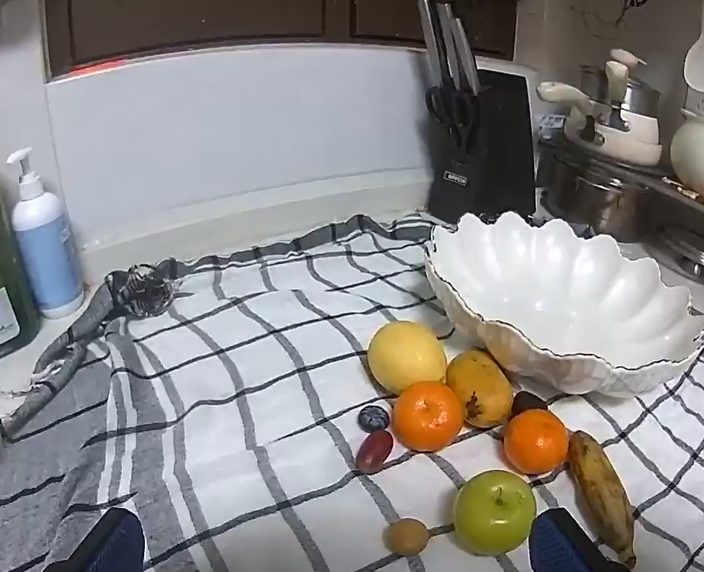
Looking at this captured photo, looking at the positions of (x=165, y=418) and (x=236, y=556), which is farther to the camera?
(x=165, y=418)

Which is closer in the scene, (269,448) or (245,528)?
(245,528)

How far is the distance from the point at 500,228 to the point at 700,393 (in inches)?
11.27

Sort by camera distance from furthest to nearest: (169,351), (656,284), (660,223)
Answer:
(660,223) → (656,284) → (169,351)

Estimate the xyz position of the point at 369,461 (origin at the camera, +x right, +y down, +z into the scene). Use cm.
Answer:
(1.2, 11.0, 28.1)

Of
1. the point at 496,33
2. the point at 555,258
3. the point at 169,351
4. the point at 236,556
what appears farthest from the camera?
the point at 496,33

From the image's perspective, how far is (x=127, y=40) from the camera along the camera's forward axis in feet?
1.565

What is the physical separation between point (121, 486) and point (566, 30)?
0.965 m

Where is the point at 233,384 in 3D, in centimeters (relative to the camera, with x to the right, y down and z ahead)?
(-9.5, 7.7, 35.8)

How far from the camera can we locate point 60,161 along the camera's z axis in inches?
17.42

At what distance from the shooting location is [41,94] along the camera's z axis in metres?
0.396

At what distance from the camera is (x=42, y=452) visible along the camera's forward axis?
280 millimetres

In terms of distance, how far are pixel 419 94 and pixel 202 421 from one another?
1.833 feet

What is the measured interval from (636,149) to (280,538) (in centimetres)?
73.9

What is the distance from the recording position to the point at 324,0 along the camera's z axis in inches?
23.20

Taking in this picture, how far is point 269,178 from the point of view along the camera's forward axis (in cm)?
60.1

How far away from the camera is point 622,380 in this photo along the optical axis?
0.992ft

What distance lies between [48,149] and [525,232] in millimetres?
548

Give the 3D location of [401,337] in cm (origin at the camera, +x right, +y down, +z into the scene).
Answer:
(3.6, 3.7, 33.8)

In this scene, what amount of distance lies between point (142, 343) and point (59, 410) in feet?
0.344

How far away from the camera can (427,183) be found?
0.723 meters

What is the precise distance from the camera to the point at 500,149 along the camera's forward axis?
24.58 inches

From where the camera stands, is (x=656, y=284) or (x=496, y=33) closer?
(x=656, y=284)
